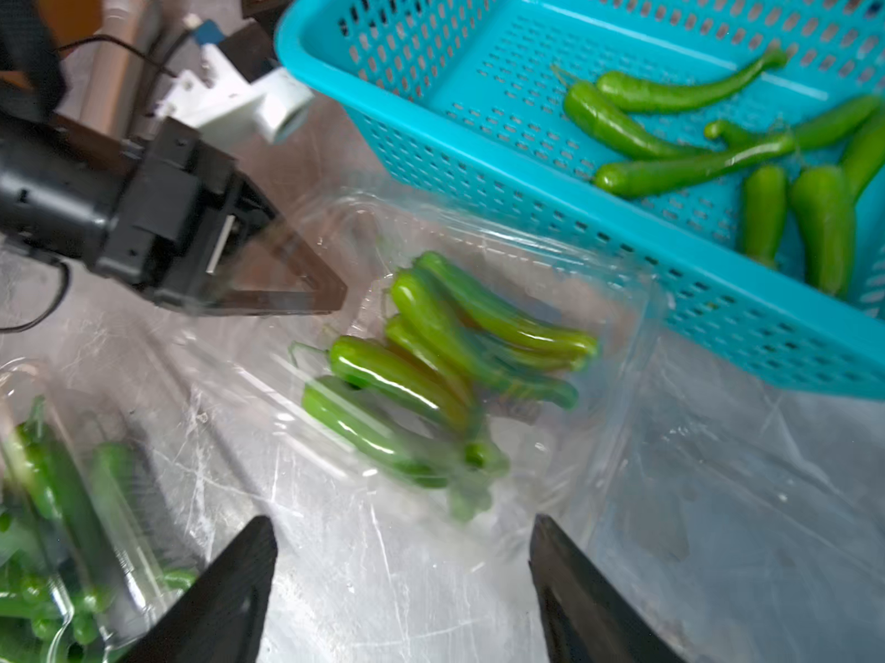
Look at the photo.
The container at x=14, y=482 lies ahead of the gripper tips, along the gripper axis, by eighty-two millimetres.
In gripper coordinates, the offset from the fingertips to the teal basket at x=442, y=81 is thirty millimetres right, one hundred sixteen millimetres up and two hundred seventy-eight millimetres forward.
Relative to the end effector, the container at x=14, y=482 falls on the left.
